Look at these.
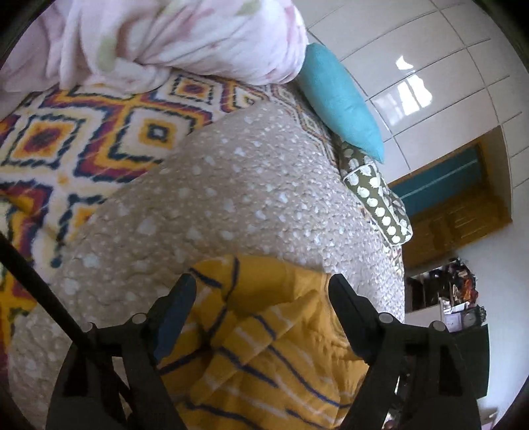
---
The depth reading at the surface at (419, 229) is 244.8 centimeters.
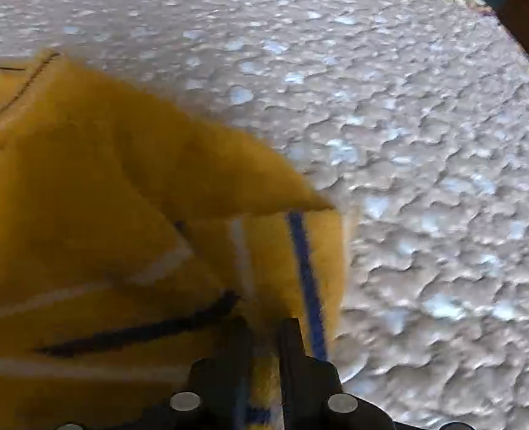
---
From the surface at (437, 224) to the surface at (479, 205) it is 4.2 centimeters.
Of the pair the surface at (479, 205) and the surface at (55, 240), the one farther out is the surface at (479, 205).
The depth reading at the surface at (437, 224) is 18.8 centimeters.
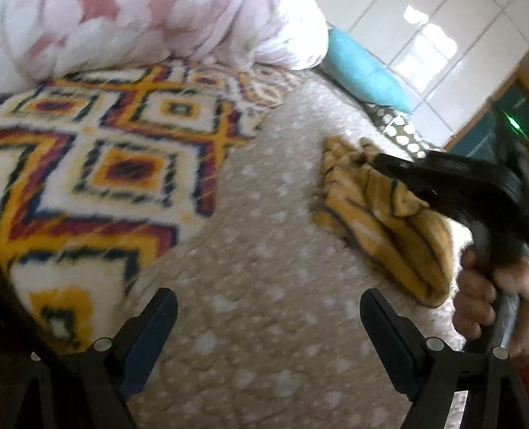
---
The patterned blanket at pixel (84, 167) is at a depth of 15.8 centimeters.
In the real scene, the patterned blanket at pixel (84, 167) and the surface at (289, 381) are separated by 21.0 centimeters, point to point.
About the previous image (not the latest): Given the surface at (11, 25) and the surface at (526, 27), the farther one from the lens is the surface at (526, 27).
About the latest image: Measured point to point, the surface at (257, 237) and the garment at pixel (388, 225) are 15.2 centimeters apart.
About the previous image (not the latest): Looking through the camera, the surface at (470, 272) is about 17.5 centimeters away.
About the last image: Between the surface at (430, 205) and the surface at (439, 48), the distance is 226.3 centimeters.
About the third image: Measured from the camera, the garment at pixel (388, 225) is 26.0 centimeters away.
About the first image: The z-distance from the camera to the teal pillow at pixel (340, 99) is 44.4 centimeters.
